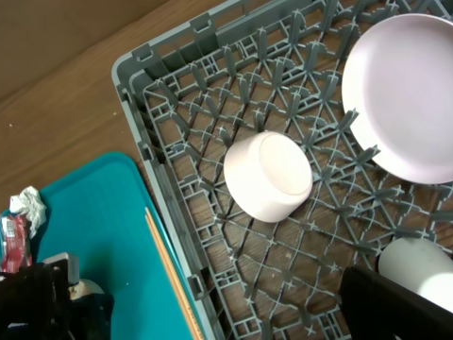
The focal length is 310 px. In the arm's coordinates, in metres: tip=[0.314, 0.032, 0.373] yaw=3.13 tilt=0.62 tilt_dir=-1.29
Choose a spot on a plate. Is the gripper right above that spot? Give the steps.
Plate: at (423, 70)
Where the gripper would land: (250, 232)
Offset right in the image ~ 0.188 m
Offset up in the image ~ 0.172 m
Image right, in the arm's axes = (cos(yaw), sin(yaw)) = (cos(3.13), sin(3.13)) = (-1.000, 0.012)
Image up, in the arm's axes = (-sin(yaw), cos(yaw)) = (-0.012, -1.000)
Move = offset right * image right + offset up * image up = 0.188 * (-1.000, 0.012) + 0.172 * (-0.012, -1.000) = (-0.190, -0.170) m
Goal = tip + move = (0.314, 0.032) + (-0.190, -0.170) = (0.124, -0.138) m
Distance to move = sqrt((-0.190)**2 + (-0.170)**2) = 0.255 m
Lined up (within 0.02 m)? 0.255 >= 0.02, so no
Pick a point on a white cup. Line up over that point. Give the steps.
White cup: at (266, 163)
Where the gripper would land: (250, 232)
Offset right in the image ~ 0.026 m
Offset up in the image ~ 0.084 m
Image right, in the arm's axes = (cos(yaw), sin(yaw)) = (cos(3.13), sin(3.13)) = (-1.000, 0.012)
Image up, in the arm's axes = (-sin(yaw), cos(yaw)) = (-0.012, -1.000)
Move = offset right * image right + offset up * image up = 0.026 * (-1.000, 0.012) + 0.084 * (-0.012, -1.000) = (-0.027, -0.084) m
Goal = tip + move = (0.314, 0.032) + (-0.027, -0.084) = (0.287, -0.052) m
Distance to move = sqrt((-0.027)**2 + (-0.084)**2) = 0.088 m
Already lined up (within 0.02 m)? 0.088 >= 0.02, so no
